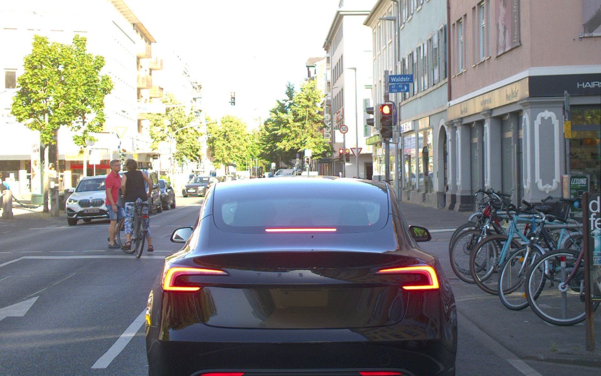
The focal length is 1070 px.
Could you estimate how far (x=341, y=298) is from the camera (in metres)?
5.74

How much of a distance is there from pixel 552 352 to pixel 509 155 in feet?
78.8

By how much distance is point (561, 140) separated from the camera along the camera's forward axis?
27.0 meters

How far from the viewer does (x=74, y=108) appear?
44147mm

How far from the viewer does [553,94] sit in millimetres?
27050

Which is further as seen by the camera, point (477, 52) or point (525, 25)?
point (477, 52)

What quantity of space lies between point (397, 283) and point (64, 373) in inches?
131

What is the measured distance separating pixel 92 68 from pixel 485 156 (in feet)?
57.0

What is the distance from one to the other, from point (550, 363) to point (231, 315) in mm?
3484

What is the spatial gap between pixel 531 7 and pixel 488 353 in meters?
20.7

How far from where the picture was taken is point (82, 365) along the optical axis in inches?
331

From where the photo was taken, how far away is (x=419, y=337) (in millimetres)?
5678

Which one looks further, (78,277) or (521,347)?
(78,277)

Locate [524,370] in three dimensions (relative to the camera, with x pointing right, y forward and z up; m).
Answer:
(1.72, 8.19, -1.41)

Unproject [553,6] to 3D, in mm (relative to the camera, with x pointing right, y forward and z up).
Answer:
(6447, 27140, 4471)

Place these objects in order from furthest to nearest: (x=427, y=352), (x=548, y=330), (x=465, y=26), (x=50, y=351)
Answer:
(x=465, y=26) > (x=548, y=330) > (x=50, y=351) > (x=427, y=352)

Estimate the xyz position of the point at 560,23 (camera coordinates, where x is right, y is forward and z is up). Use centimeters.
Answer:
(662, 2707, 402)

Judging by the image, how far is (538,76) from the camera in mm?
27326

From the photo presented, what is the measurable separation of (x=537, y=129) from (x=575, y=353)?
19.2 m

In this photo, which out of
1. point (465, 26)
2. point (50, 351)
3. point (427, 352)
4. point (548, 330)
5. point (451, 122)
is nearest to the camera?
point (427, 352)

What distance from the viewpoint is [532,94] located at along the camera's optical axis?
91.7ft

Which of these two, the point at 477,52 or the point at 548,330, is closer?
the point at 548,330

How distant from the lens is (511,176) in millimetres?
32315
